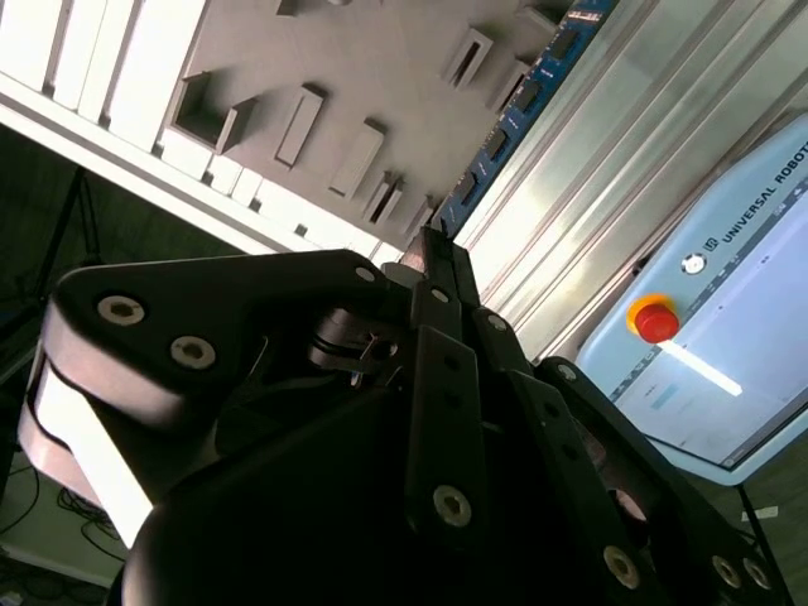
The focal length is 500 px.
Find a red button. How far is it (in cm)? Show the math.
Position in the image: (658, 322)
Edges: (651, 304), (662, 340)
Size in the image = √((662 - 651)² + (340 - 304)²) = 38 px
Physical size ≈ 2.8 cm
Depth = focal length · physical size / size in the image = 500 · 2.8 / 38 = 36.8 cm
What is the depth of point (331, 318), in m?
0.11
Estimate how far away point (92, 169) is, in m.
0.37
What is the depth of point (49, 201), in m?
1.20
